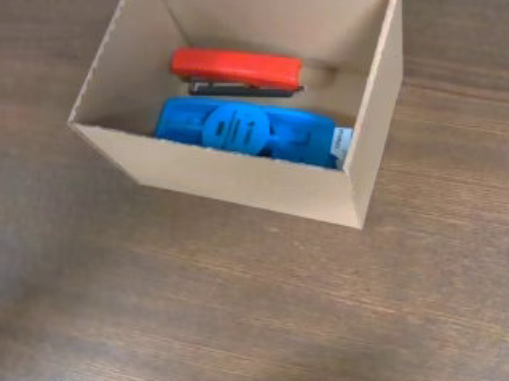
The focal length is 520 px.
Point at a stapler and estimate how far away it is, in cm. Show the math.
Pixel: (235, 72)
Endpoints: (171, 70), (298, 74)
Apparent size = √((298 − 171)² + (74 − 70)²) = 127 px
Real size ≈ 10.1 cm
Distance = focal length × real size ÷ apparent size = 520 × 10.1 ÷ 127 = 41.4 cm
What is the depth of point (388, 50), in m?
0.34
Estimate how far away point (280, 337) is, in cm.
38.0
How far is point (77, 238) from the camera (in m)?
0.43
